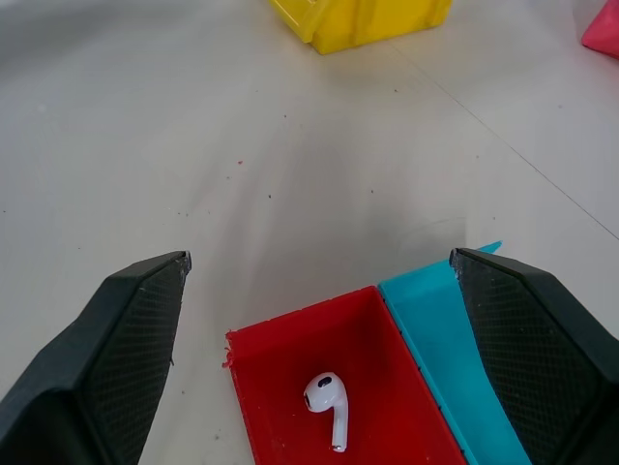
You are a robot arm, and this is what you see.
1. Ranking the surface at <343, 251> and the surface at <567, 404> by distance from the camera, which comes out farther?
The surface at <343, 251> lies farther out.
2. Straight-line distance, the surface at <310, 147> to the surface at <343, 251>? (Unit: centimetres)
Around 9 cm, point to point.
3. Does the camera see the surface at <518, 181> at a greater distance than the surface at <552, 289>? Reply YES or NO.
YES
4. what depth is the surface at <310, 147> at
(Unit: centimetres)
29 cm, roughly.
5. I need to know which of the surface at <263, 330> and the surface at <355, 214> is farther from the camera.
The farther one is the surface at <355, 214>.
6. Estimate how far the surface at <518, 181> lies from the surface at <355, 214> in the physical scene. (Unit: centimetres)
Estimated: 14 cm.
